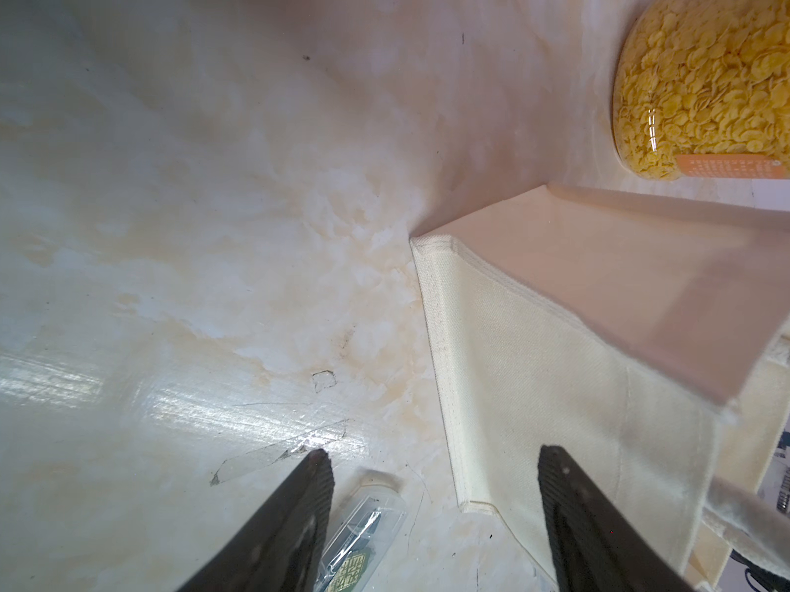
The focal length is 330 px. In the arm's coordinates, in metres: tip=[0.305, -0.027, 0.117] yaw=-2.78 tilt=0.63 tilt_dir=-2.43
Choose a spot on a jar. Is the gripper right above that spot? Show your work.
Jar: at (755, 87)
Where the gripper would land: (320, 341)
Error right in the picture: about 0.248 m
Error up in the picture: about 0.129 m
Picture right, in the arm's axes = (cos(yaw), sin(yaw)) = (cos(-2.78), sin(-2.78)) = (-0.935, -0.354)
Picture up, in the arm's axes = (-sin(yaw), cos(yaw)) = (0.354, -0.935)
Move = error right * picture right + error up * picture up = 0.248 * (-0.935, -0.354) + 0.129 * (0.354, -0.935) = (-0.186, -0.208) m
New position = tip + move = (0.305, -0.027) + (-0.186, -0.208) = (0.119, -0.235) m
Length of the move = sqrt((-0.186)^2 + (-0.208)^2) = 0.279 m
Lined up (within 0.02 m)? 0.279 >= 0.02, so no
